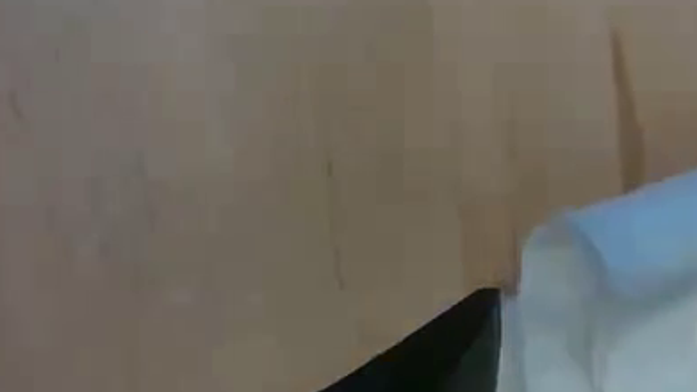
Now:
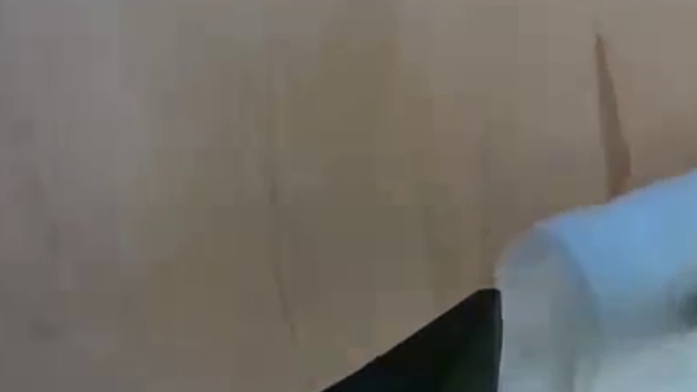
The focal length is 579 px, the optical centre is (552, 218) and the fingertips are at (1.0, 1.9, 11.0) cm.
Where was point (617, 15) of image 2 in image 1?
[631, 10]
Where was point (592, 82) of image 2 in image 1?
[608, 72]
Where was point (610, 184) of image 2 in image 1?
[626, 167]
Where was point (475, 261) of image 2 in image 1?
[503, 237]
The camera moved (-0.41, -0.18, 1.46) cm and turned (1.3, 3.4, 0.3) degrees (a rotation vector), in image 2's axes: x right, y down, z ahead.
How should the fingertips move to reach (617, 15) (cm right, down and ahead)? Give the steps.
In image 1: (631, 10)
Lens distortion: small
Corrected for the turn = (631, 10) rotated by (-1.3, -3.4, -0.3) degrees = (595, 26)
Parallax in x = 595 - 617 = -22 px
Pixels from centre = 595 - 552 = 43 px
Depth = (focal length * move right - pixels from centre * move ahead) / parallax = (579 * (-0.41) - 43 * 1.46) / (-22) = (-237.39 - 62.78) / (-22) = -300.17 / (-22) = 13.6 cm
Right of the camera = (x - centre x) * depth / focal length = (617 - 552) * 13.6 / 579 = 1.5 cm
Down from the camera = (y - centre y) * depth / focal length = (15 - 218) * 13.6 / 579 = -4.8 cm
From the fingertips = (right, down, depth) - fingertips = (1.5, -4.8, 13.6) - (1.0, 1.9, 11.0) = (0.5, -6.7, 2.6) cm
If I closed now, would that point be between the fingertips? no
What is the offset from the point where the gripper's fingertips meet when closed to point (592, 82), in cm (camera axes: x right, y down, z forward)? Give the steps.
In image 1: (608, 72)
Lens distortion: small
Corrected for the turn = (608, 72) rotated by (-1.3, -3.4, -0.3) degrees = (573, 86)
Parallax in x = 573 - 592 = -19 px
Pixels from centre = 573 - 552 = 21 px
Depth = (focal length * move right - pixels from centre * move ahead) / parallax = (579 * (-0.41) - 21 * 1.46) / (-19) = (-237.39 - 30.66) / (-19) = -268.05 / (-19) = 14.1 cm
Right of the camera = (x - centre x) * depth / focal length = (592 - 552) * 14.1 / 579 = 1.0 cm
Down from the camera = (y - centre y) * depth / focal length = (82 - 218) * 14.1 / 579 = -3.3 cm
From the fingertips = (right, down, depth) - fingertips = (1.0, -3.3, 14.1) - (1.0, 1.9, 11.0) = (0.0, -5.2, 3.1) cm
If I closed now, would that point be between the fingertips? no
